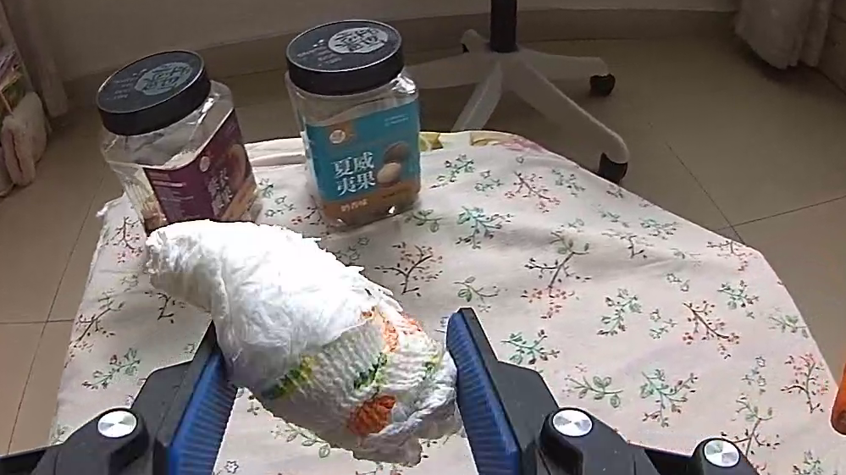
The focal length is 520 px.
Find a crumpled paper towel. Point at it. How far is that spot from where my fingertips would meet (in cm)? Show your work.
Where the fingertips would meet: at (344, 332), depth ≈ 13.1 cm
Crumpled paper towel: at (305, 312), depth ≈ 9.6 cm
Forward = object depth - fingertip depth = 9.6 - 13.1 = -3.5 cm
Right of the fingertips ≈ -0.7 cm
Down from the fingertips ≈ -1.3 cm
Total distance = √(forward² + right² + down²) = √((-3.5)² + (-0.7)² + (-1.3)²) = 3.8 cm
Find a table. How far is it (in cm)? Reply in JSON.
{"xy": [610, 312], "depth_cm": 36.5}
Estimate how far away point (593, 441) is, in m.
0.067
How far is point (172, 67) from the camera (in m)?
0.394
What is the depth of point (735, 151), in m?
0.885
